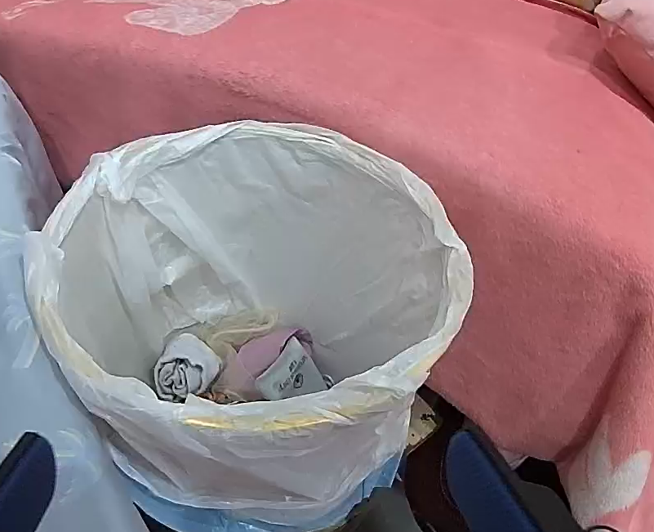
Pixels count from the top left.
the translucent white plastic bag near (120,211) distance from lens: 31.6 centimetres
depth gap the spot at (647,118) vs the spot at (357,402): 28.5 centimetres
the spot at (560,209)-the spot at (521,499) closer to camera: the spot at (521,499)
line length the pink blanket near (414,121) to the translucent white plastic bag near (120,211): 22.0 centimetres
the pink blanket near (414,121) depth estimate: 36.4 centimetres
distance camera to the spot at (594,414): 36.5 centimetres
